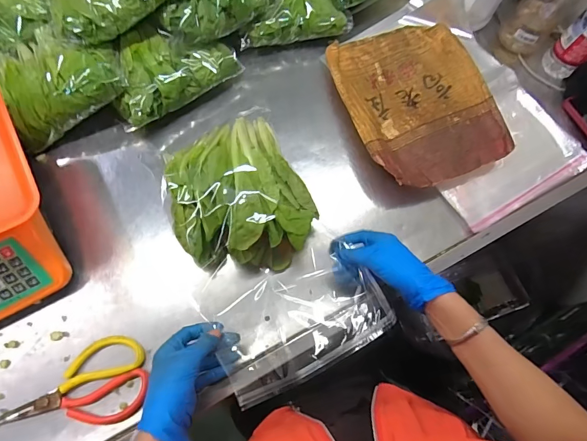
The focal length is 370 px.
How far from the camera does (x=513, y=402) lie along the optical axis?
0.363m

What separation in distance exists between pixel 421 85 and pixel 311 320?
0.442 m

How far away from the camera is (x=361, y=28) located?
0.689 m

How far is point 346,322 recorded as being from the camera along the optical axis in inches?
18.37

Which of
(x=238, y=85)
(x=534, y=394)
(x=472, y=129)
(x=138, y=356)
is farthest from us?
(x=238, y=85)

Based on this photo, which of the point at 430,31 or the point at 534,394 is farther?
the point at 430,31

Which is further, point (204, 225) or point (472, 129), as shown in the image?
point (472, 129)

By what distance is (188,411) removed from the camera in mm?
368

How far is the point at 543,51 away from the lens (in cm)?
69.7

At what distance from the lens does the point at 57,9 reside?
1.687 feet

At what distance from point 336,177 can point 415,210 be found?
13.3 cm

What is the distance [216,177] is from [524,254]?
847 millimetres

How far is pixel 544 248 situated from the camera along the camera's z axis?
36.09 inches

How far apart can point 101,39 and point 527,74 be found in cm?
73.0

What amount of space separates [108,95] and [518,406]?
0.635 m

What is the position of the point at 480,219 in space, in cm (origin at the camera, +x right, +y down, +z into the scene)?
(28.2, -0.2, 55.4)

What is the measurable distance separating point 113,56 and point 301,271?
0.409 m

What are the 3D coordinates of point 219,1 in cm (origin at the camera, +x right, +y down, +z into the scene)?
(-11.1, -32.6, 55.1)

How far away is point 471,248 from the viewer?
0.530 m

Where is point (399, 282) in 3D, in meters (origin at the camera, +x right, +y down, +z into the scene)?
(0.122, 0.072, 0.424)

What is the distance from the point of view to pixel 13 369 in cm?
46.3

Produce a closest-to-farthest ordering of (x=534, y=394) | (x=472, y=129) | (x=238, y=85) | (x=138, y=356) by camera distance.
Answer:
(x=534, y=394) → (x=138, y=356) → (x=472, y=129) → (x=238, y=85)

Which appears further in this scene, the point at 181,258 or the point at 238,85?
the point at 238,85
